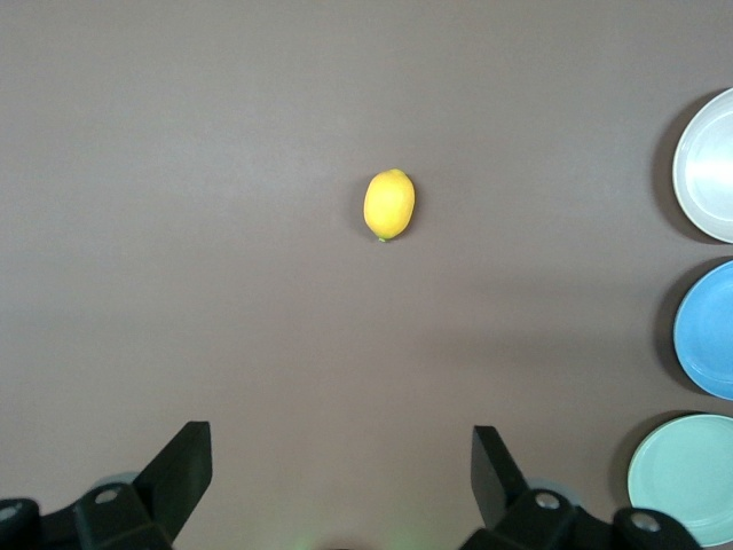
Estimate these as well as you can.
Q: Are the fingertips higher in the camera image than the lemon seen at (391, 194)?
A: No.
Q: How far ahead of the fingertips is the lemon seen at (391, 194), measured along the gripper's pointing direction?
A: About 15.4 in along the axis.
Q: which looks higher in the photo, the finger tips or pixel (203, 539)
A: The finger tips are higher in the photo.
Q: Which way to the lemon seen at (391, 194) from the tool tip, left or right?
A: Right!
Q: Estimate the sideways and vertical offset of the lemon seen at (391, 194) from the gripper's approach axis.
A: Go 1.4 in to the right and 5.2 in up.
